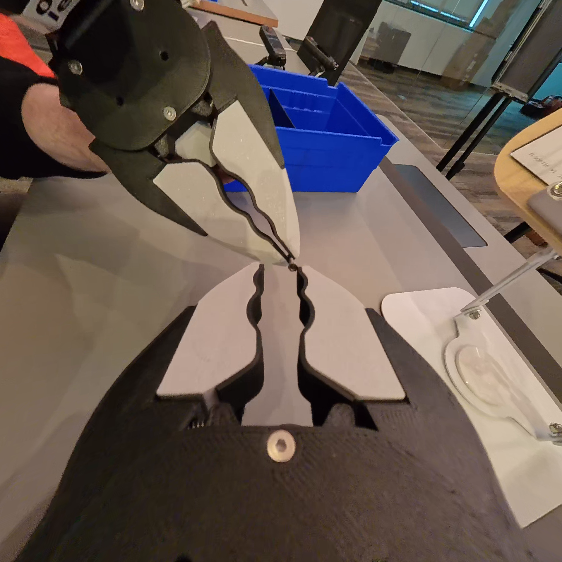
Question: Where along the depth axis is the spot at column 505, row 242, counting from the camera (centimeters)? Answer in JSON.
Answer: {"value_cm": 46.0}

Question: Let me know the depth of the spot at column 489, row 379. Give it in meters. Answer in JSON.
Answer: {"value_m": 0.261}

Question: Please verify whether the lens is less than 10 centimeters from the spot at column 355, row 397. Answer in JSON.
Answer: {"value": true}

